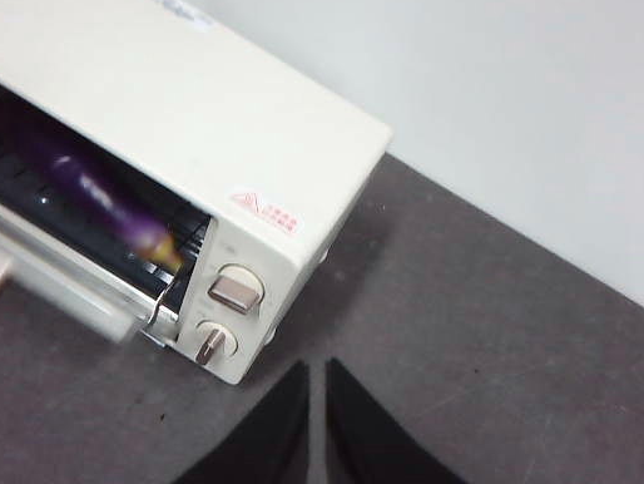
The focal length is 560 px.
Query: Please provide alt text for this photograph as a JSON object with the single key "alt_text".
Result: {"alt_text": "A white toaster oven with its door open and a purple eggplant inside, resting on a dark grey surface."}
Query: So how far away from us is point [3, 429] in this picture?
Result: approx. 42.4 cm
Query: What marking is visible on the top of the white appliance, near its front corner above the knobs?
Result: A red warning triangle with red text
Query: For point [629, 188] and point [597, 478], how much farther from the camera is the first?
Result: approx. 15.1 cm
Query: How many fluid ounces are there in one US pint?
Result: One US pint contains 16 US fluid ounces.
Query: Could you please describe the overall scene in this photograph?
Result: A white toaster oven with two control knobs stands on a dark grey surface, with its door open and a purple eggplant inside. A plain pale area fills the upper right, and the dark fingers of a gripper are visible at the bottom edge.
